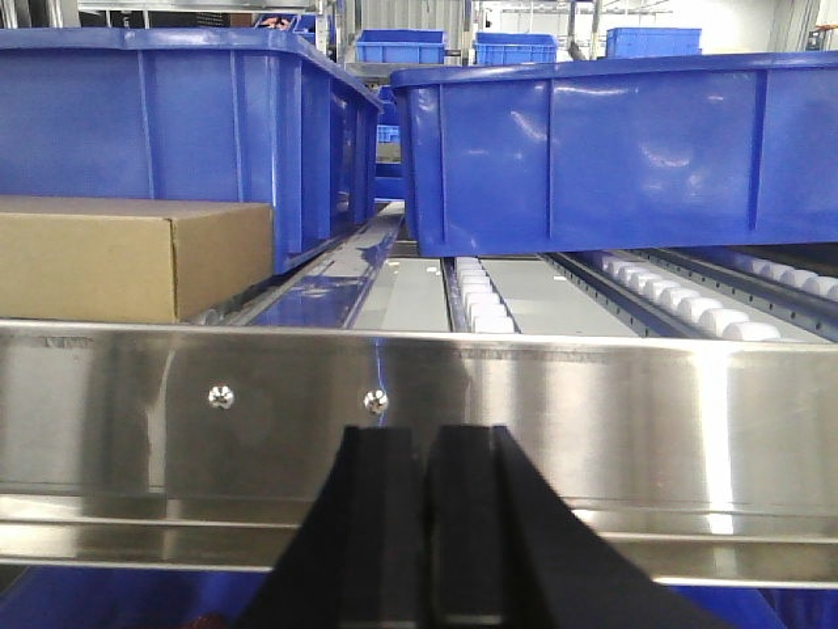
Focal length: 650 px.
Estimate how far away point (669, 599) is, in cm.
6.8
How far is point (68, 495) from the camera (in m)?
0.249
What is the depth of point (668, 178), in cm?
59.9
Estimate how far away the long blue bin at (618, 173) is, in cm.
58.0
